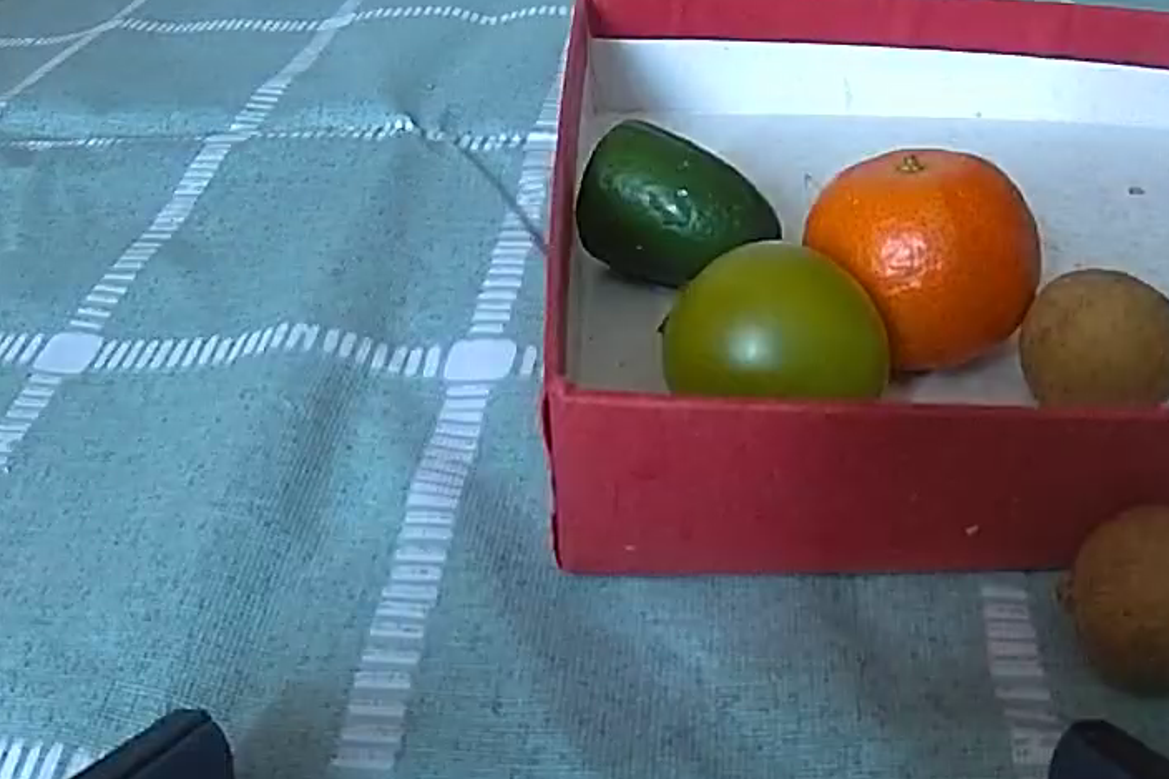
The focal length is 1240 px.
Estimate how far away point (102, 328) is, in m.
0.24
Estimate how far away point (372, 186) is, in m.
0.29
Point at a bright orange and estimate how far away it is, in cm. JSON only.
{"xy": [929, 231], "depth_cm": 20.8}
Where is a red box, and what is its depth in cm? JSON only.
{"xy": [975, 479], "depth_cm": 17.1}
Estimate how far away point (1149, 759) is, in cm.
12.0
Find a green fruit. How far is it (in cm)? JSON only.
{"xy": [772, 321], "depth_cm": 19.0}
